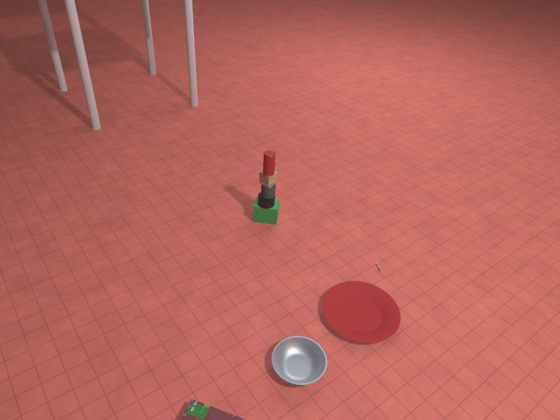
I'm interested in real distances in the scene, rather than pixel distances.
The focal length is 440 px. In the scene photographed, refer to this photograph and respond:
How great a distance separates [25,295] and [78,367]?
0.778 ft

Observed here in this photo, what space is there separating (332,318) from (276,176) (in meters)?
0.384

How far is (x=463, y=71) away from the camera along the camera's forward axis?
7.310 ft

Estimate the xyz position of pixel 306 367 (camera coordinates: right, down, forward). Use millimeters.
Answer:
(50, 299, 838)

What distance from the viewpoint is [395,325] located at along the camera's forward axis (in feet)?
2.999

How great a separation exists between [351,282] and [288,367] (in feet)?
0.853

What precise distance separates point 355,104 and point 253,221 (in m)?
0.885

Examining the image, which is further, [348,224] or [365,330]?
[348,224]

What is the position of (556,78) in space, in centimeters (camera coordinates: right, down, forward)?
(139.8, -66.3, 222.8)

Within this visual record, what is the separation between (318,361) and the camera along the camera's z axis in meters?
0.842

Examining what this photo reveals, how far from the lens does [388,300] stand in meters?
0.969

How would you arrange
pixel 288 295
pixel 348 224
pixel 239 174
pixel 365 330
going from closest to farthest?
1. pixel 365 330
2. pixel 288 295
3. pixel 348 224
4. pixel 239 174

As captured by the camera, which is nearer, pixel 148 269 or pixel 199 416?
pixel 199 416

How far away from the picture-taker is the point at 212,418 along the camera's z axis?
2.383 feet

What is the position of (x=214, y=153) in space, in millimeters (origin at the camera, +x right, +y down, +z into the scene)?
(-215, -185, 1448)

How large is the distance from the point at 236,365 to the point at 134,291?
29.2 cm

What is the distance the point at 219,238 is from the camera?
3.674ft

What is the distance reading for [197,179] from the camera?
1323 mm

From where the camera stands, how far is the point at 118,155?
1.403m

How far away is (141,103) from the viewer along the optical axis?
67.57 inches

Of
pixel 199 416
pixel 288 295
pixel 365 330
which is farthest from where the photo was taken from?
pixel 288 295

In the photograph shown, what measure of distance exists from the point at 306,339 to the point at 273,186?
40.9 cm

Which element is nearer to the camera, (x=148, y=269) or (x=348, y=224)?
(x=148, y=269)
